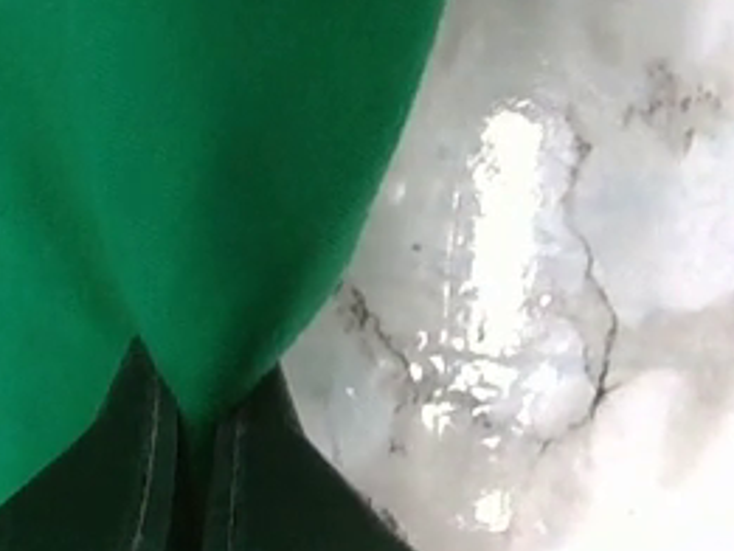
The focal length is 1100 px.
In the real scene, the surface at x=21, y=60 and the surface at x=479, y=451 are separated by 10.5 centimetres, point to point.
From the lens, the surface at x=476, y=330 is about 19.5 centimetres away.
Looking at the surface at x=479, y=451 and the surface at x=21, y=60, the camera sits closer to the surface at x=21, y=60.
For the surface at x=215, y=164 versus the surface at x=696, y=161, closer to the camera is the surface at x=215, y=164.
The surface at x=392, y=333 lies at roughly 19.3 centimetres from the camera.
